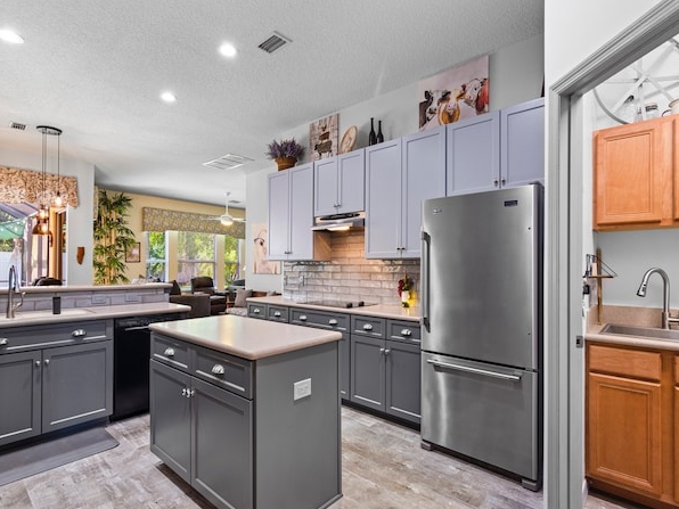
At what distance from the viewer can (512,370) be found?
2239 millimetres

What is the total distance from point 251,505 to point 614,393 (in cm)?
200

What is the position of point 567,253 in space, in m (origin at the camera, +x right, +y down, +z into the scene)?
(1.07, 0.00, 1.74)

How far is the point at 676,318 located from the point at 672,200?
0.77m

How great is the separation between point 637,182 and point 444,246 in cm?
119

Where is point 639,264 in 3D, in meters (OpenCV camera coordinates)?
(2.02, 0.07, 2.52)

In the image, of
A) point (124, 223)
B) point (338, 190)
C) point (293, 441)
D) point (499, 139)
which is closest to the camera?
point (293, 441)

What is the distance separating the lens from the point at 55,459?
95.5 inches

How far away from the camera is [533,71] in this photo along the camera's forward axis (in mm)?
2977

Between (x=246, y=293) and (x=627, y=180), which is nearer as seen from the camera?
(x=627, y=180)

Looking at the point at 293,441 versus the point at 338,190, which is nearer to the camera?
the point at 293,441

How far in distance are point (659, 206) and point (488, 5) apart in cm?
170

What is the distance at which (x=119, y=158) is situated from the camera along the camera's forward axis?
6.06 metres

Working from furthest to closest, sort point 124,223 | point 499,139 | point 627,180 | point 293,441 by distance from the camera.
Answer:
point 124,223 > point 499,139 > point 627,180 > point 293,441

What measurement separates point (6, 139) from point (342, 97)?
487cm

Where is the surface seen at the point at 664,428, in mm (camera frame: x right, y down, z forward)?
(1678, 902, 1915)

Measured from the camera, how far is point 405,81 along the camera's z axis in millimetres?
3639

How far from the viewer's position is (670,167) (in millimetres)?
2192

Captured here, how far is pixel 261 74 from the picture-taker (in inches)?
136

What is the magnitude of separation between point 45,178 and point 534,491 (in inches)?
294

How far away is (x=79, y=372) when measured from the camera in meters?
2.78

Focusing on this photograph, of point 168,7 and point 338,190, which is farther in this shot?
point 338,190

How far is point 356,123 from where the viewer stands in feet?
13.7
